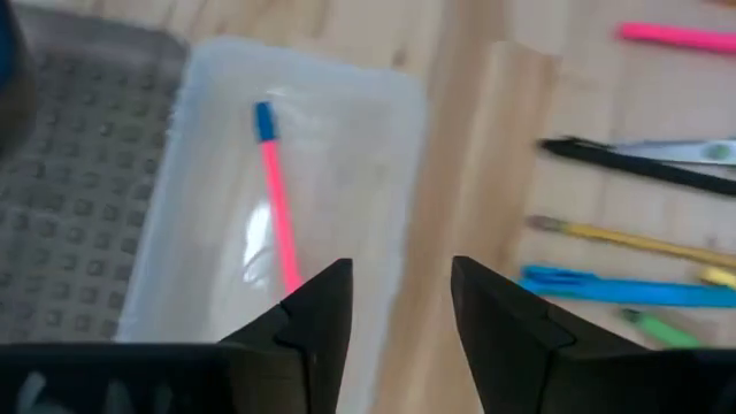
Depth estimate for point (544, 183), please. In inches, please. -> It's roughly 9.4 in from the lens.
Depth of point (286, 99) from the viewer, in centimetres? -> 23.3 cm, roughly.
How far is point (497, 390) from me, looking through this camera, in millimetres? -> 77 mm, roughly.
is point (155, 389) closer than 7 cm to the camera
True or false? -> True
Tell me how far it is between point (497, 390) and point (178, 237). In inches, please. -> It comes to 8.0 in.
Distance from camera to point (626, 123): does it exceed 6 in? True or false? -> True
